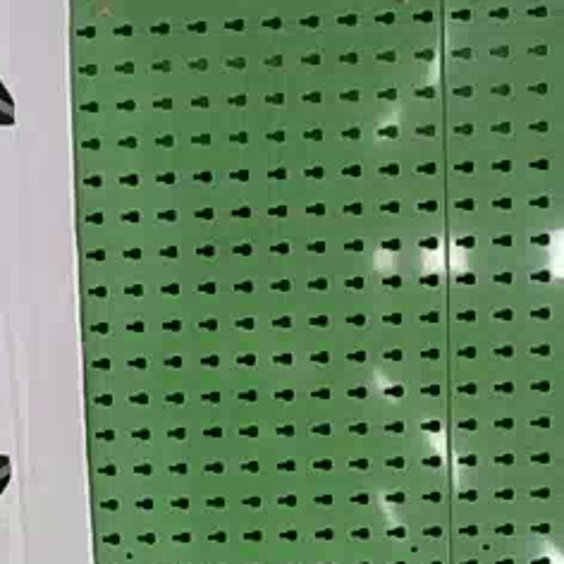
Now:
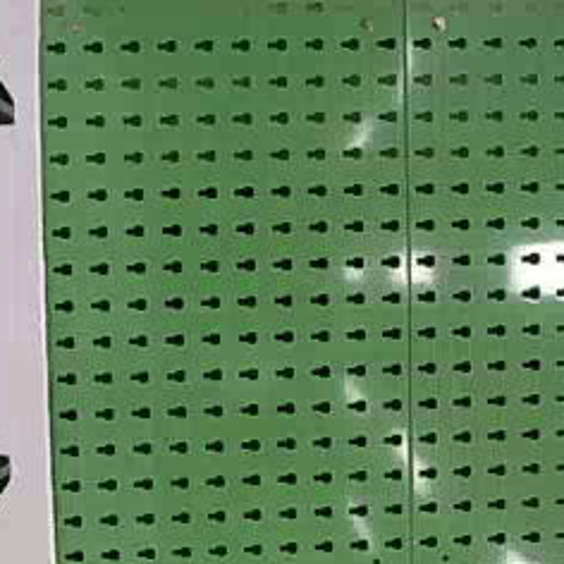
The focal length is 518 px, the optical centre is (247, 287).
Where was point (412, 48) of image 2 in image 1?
[450, 21]
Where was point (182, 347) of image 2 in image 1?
[214, 332]
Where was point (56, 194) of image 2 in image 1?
[88, 180]
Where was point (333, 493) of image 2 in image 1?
[369, 479]
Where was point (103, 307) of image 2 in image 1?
[136, 292]
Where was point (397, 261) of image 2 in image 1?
[435, 242]
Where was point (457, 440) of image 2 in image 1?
[498, 427]
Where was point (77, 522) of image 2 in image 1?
[113, 505]
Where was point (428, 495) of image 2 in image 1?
[468, 483]
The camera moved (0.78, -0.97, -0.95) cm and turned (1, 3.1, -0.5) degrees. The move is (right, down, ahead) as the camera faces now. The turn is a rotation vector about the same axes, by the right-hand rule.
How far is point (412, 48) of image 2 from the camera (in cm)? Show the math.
Match in image 1: (450, 21)
Lens distortion: small
Without the rotation = (450, 21) rotated by (-1, -3.1, 0.5) degrees = (419, 39)
Parallax in y = 39 - 48 = -9 px, too small to triangulate
Depth ≈ 72.7 cm
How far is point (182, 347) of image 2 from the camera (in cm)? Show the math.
Match in image 1: (214, 332)
Lens distortion: small
Without the rotation = (214, 332) rotated by (-1, -3.1, 0.5) degrees = (185, 341)
Parallax in y = 341 - 347 = -6 px, too small to triangulate
Depth ≈ 72.8 cm
